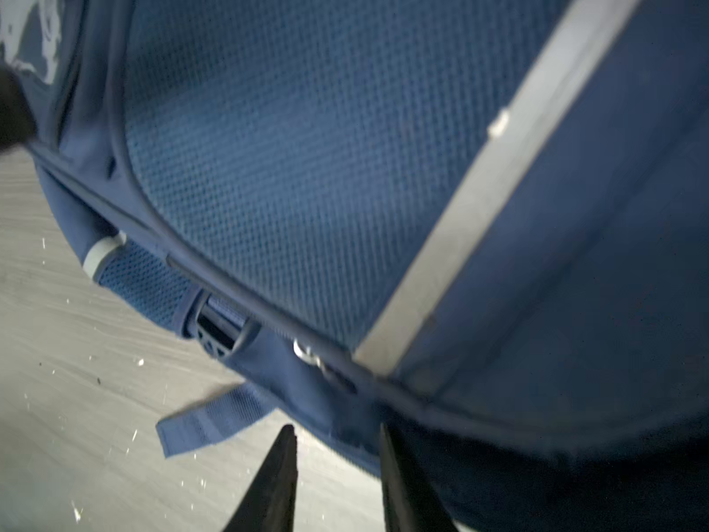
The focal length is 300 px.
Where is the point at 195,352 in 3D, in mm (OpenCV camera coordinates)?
(-113, 57, 208)

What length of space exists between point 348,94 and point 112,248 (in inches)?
5.73

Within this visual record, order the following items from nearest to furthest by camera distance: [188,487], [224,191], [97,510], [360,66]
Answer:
1. [360,66]
2. [224,191]
3. [188,487]
4. [97,510]

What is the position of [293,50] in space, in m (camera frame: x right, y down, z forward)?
(-0.015, -0.049, 0.072)

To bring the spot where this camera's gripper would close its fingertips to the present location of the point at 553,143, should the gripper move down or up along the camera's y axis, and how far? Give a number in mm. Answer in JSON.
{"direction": "up", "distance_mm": 72}

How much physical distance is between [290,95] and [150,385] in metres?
0.25

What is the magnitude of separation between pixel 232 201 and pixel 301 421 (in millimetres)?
81

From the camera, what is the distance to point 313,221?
0.08 metres

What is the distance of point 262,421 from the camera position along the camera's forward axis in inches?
7.30

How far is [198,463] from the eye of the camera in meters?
0.21

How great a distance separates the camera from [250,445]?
7.46 inches

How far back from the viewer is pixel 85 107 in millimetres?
107

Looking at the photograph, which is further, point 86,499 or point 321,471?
point 86,499

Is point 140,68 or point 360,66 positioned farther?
point 140,68

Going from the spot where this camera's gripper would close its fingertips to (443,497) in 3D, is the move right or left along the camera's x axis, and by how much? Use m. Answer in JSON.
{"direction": "right", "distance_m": 0.022}

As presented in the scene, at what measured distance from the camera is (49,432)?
0.963ft

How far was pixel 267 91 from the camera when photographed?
0.08m

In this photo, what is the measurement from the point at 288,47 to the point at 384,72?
26 millimetres

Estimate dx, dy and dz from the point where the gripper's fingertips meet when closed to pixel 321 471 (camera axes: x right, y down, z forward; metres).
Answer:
(-0.017, 0.058, 0.074)

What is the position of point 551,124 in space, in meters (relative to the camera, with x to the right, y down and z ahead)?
(0.036, -0.024, 0.055)

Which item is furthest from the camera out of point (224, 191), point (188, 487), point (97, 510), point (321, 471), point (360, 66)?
point (97, 510)

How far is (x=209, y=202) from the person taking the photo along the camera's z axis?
0.295ft

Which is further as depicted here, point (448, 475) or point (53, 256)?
point (53, 256)

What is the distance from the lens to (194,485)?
0.692 feet

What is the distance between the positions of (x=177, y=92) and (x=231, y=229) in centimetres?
4.0

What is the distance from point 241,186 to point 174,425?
0.682 feet

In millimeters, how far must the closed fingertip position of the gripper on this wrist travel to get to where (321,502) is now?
107
